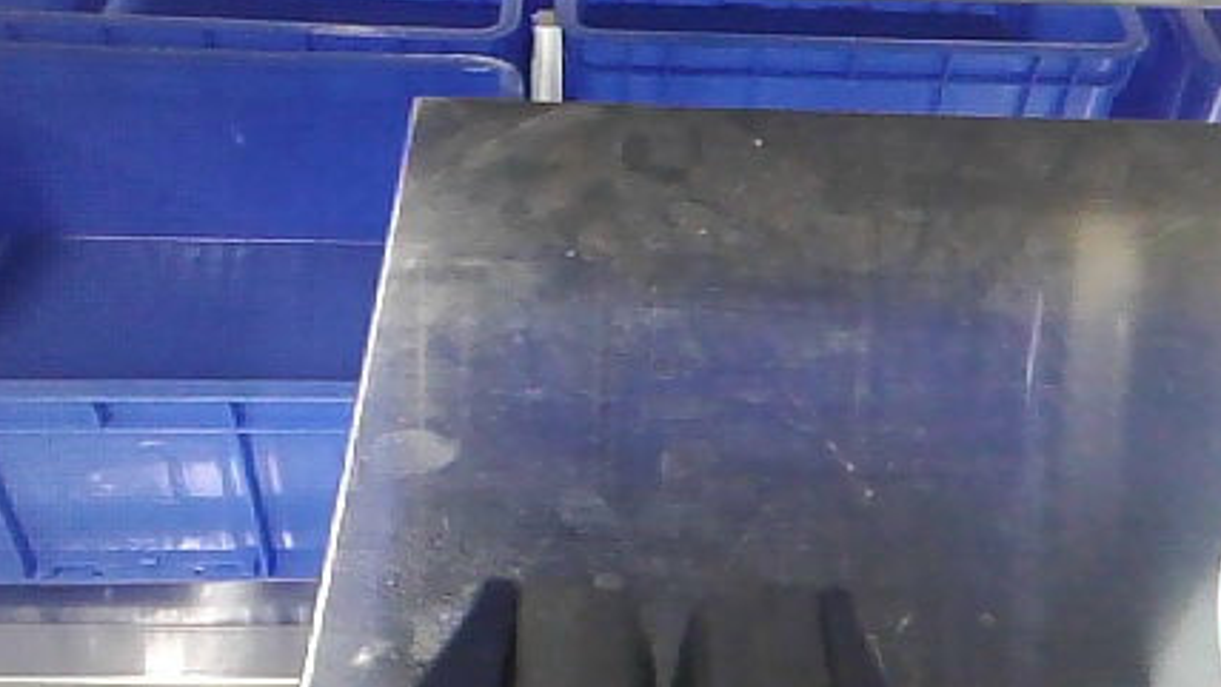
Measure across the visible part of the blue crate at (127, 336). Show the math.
Actual span ≈ 34.1 cm
Endpoints: (122, 580), (133, 53)
Span in pixels = √((133 − 122)² + (580 − 53)²) = 527 px
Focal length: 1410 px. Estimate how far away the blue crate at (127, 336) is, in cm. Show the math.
Depth = focal length × actual span / span in pixels = 1410 × 34.1 / 527 = 91.2 cm
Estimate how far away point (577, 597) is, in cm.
11.2
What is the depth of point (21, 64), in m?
0.91
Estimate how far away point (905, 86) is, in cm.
88.1
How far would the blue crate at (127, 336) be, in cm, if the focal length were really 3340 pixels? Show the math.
Depth = focal length × actual span / span in pixels = 3340 × 34.1 / 527 = 216.1 cm
